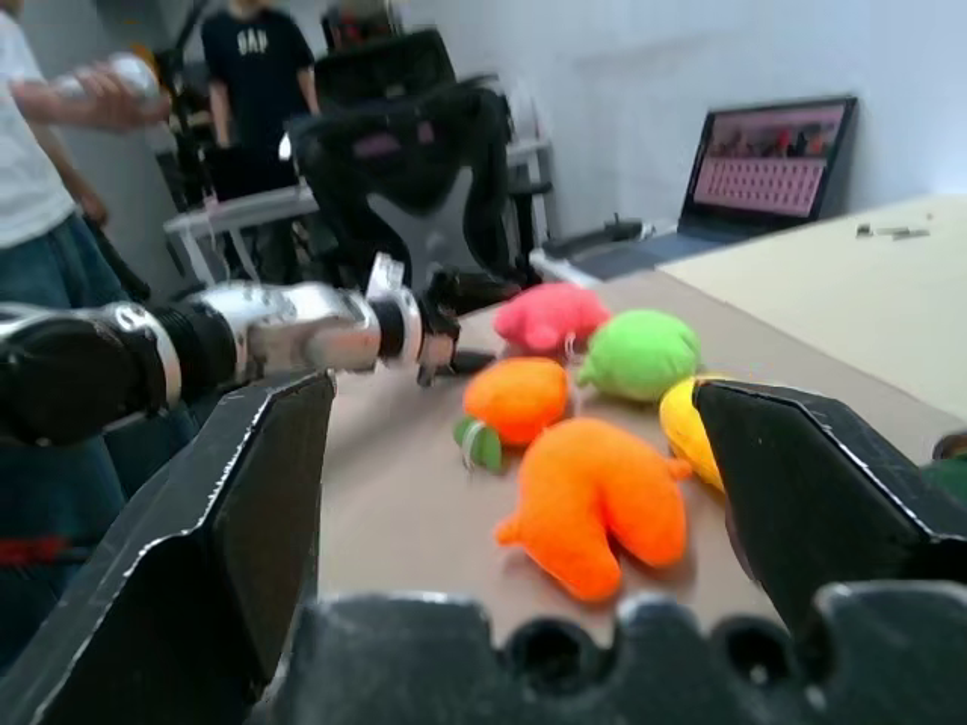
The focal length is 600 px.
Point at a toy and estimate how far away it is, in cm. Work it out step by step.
Pixel: (547, 316)
Opposite edges: (520, 348), (581, 287)
Span in the image = sqrt((581 - 520)^2 + (348 - 287)^2) = 86 px
Physical span ≈ 8.2 cm
Depth = focal length * physical span / span in the image = 600 * 8.2 / 86 = 57.2 cm
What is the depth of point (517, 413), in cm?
40.6
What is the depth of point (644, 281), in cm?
69.1
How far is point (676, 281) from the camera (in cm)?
67.5
